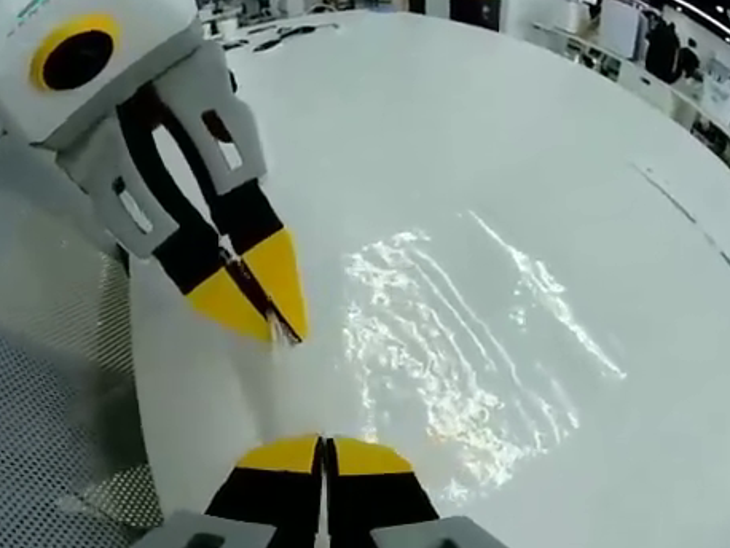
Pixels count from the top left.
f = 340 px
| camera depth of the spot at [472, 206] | 25.6 cm. |
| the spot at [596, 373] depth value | 16.3 cm. |
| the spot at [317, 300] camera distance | 19.8 cm. |
